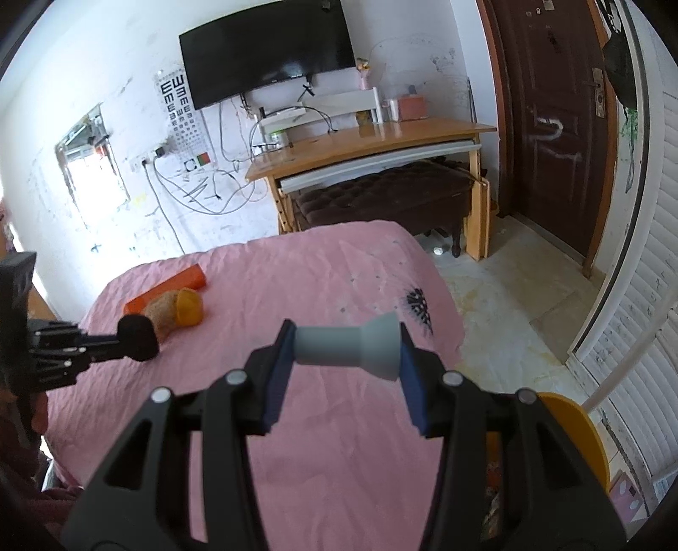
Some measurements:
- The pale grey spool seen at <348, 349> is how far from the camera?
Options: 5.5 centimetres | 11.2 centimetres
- 11.2 centimetres
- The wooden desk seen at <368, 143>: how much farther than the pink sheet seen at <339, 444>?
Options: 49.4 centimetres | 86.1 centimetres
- 86.1 centimetres
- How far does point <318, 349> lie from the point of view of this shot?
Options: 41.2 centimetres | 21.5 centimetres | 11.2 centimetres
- 11.2 centimetres
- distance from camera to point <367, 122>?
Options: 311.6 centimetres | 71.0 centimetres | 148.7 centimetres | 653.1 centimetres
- 148.7 centimetres
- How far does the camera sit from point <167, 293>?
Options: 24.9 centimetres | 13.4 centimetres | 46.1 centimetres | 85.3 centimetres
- 24.9 centimetres
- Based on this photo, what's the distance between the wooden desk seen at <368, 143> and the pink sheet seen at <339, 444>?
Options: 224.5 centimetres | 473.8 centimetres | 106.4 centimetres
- 106.4 centimetres
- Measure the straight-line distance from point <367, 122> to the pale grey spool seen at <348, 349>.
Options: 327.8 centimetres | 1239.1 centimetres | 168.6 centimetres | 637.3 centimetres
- 168.6 centimetres
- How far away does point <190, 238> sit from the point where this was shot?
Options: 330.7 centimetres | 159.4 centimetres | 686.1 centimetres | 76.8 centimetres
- 159.4 centimetres
